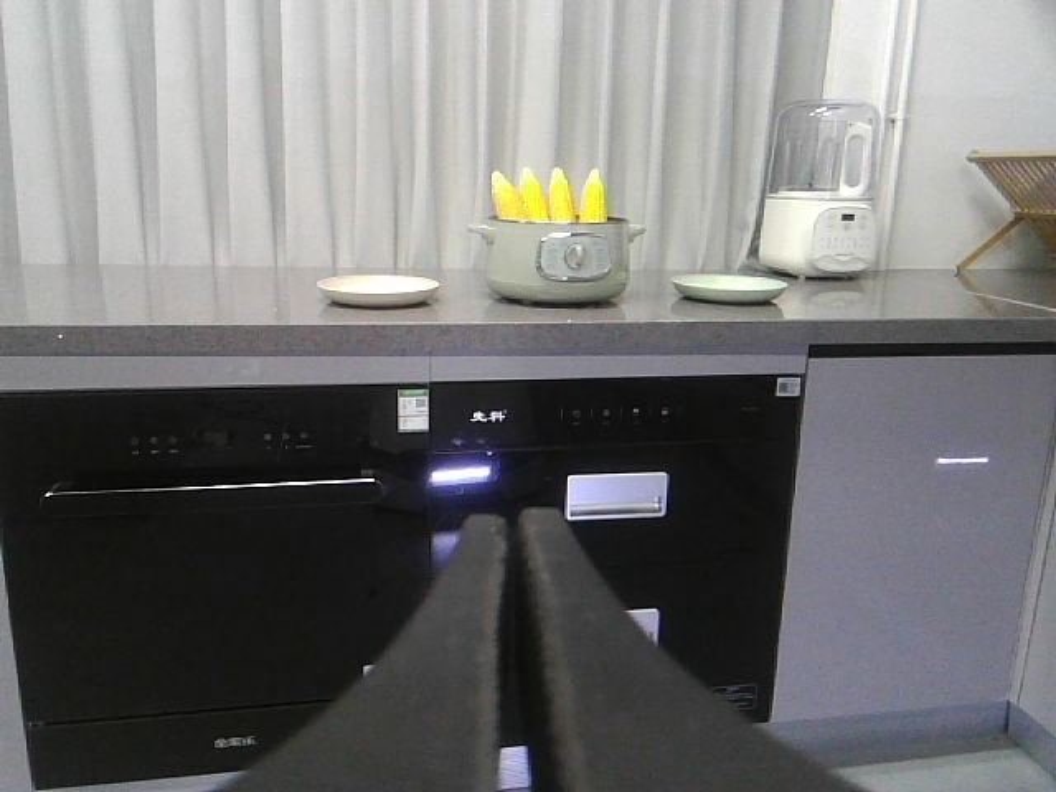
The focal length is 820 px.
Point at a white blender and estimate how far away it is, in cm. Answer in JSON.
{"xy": [819, 221], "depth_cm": 167.0}
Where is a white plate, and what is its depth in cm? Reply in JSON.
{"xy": [350, 289], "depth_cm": 135.9}
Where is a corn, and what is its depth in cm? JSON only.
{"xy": [563, 205], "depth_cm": 143.5}
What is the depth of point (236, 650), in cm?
122.4
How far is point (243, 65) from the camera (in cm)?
162.1
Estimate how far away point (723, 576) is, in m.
1.349
